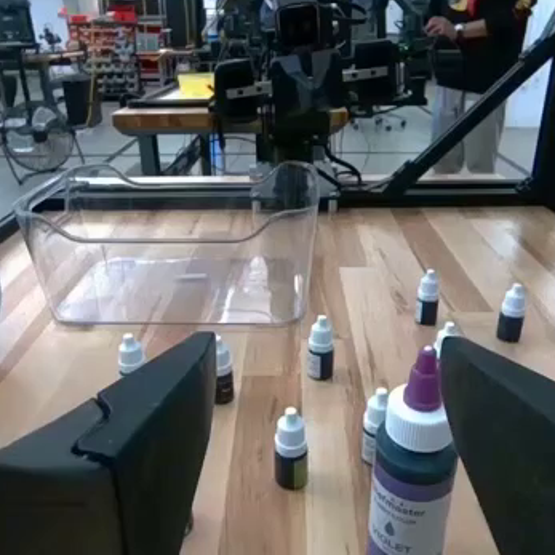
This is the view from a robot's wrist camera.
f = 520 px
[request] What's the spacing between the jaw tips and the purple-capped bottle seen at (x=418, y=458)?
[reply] 9.2cm
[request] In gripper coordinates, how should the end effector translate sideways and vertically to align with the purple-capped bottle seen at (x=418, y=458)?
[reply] 3.4cm right, 6.8cm down
